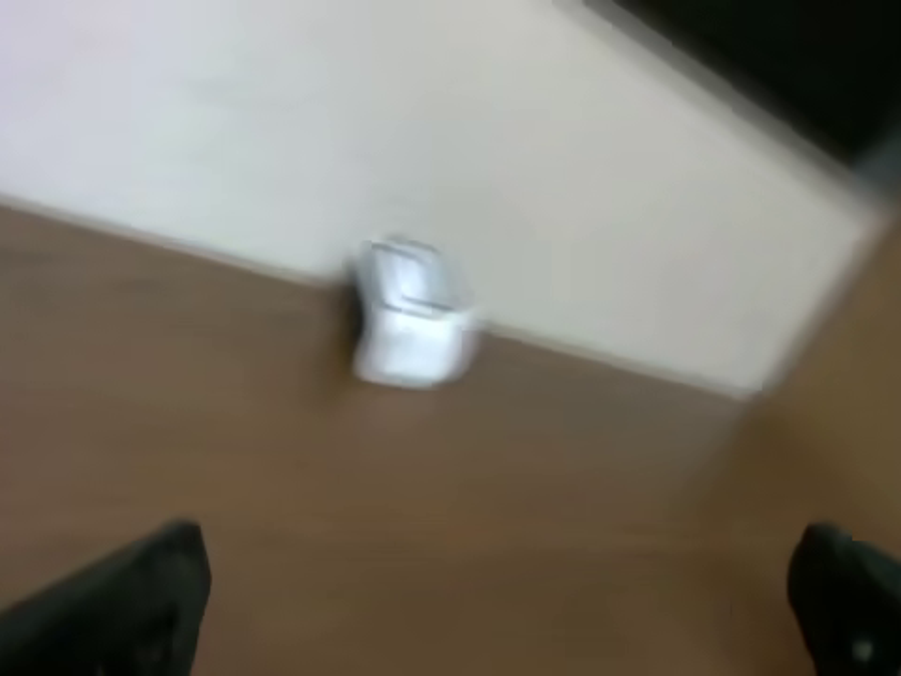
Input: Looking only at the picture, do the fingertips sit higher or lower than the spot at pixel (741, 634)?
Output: higher
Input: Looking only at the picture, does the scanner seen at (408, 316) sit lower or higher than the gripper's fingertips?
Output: higher
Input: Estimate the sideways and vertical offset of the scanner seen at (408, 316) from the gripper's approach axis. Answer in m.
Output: left 0.072, then down 0.129
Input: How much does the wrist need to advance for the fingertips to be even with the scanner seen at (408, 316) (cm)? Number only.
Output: 38.4
